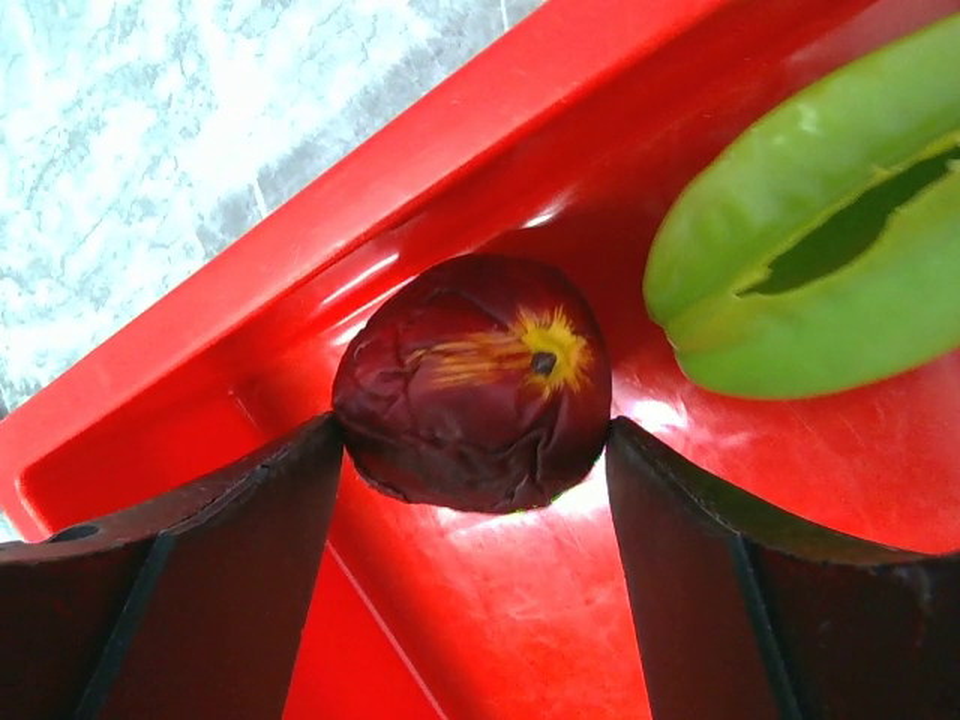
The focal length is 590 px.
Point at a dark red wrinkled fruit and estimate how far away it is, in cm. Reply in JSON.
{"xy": [471, 386], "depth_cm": 11.8}
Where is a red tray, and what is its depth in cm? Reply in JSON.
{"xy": [518, 630], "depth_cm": 21.4}
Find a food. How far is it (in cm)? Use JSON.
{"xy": [804, 266], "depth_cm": 10.5}
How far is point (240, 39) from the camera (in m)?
0.179
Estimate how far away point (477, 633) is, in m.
0.221
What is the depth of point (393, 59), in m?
0.167
